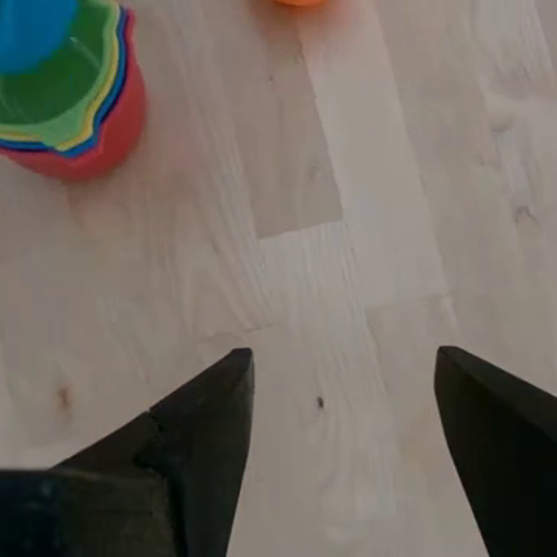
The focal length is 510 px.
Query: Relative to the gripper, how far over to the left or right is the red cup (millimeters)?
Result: Left: 112 mm.
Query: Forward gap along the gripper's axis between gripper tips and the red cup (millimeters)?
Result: 142 mm.
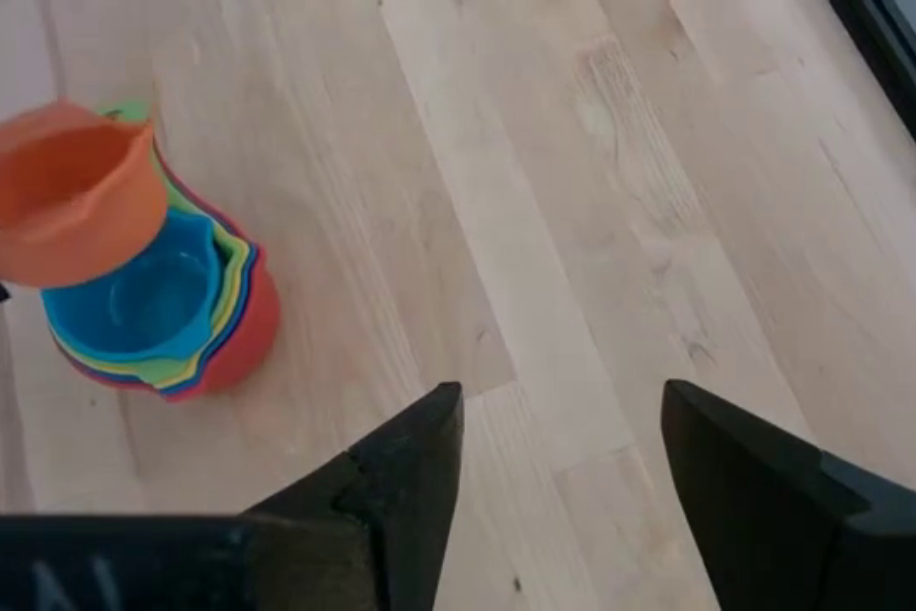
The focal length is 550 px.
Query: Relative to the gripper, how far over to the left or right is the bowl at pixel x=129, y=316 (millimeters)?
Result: Left: 172 mm.
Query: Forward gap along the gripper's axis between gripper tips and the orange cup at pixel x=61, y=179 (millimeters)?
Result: 78 mm.
